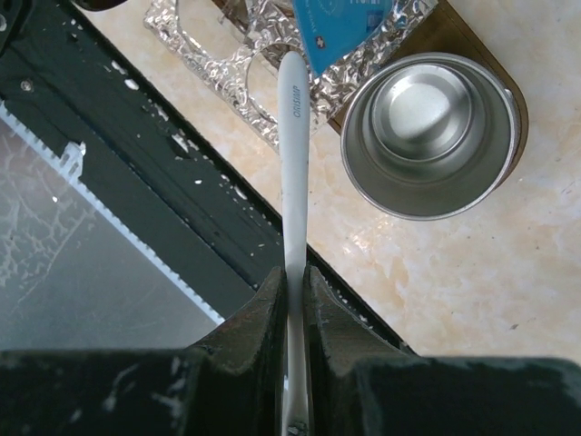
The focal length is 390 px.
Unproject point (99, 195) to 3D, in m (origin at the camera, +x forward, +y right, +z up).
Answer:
(0.377, -0.180, 0.021)

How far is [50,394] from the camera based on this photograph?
0.105ft

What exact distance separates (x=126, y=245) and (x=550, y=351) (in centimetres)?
39.9

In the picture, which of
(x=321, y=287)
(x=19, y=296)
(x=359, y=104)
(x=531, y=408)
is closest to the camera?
(x=531, y=408)

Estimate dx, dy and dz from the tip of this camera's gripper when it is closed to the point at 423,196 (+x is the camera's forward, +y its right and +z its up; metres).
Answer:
(0.060, 0.069, 0.033)

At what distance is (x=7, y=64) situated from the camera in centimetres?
34.7

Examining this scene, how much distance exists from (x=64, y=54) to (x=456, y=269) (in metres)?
0.370

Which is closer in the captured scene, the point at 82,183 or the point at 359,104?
the point at 359,104

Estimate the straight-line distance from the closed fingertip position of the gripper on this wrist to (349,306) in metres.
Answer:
0.223

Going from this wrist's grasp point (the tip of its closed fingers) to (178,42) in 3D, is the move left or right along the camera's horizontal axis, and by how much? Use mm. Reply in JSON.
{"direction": "left", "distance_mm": 58}

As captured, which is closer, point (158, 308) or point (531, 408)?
point (531, 408)

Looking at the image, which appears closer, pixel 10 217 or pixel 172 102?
pixel 172 102

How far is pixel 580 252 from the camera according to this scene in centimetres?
28.2

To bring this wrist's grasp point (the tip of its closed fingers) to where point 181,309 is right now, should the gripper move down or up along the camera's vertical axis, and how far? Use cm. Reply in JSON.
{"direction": "down", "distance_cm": 7.3}

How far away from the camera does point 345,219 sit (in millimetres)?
324

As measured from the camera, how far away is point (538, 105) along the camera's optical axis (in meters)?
0.253

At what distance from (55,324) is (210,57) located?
0.418 metres

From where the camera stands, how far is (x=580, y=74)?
9.43 inches

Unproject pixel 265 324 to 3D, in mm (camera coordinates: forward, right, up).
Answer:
(89, -6, -24)

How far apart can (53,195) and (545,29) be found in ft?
1.417

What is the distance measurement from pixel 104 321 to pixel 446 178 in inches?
15.67

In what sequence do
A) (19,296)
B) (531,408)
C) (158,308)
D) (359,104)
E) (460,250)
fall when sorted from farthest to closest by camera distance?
(19,296) → (158,308) → (460,250) → (359,104) → (531,408)

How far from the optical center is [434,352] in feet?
1.159

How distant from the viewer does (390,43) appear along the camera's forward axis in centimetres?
17.0

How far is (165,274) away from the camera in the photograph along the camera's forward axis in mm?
395

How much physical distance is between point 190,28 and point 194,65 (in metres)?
0.017

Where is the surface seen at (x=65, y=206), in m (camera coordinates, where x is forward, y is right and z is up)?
(0.394, -0.221, 0.011)
